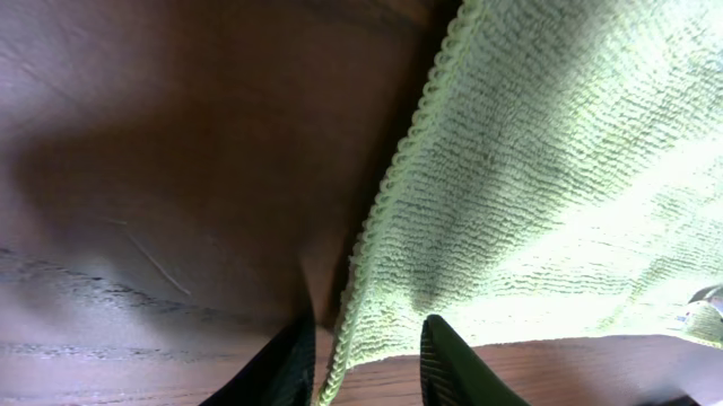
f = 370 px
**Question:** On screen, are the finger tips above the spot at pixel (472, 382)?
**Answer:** yes

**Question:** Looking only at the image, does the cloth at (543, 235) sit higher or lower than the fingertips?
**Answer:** higher

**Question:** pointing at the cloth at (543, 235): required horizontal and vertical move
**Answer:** right by 5.7 centimetres, up by 1.3 centimetres

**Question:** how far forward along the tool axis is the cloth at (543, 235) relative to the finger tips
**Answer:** approx. 2.7 centimetres

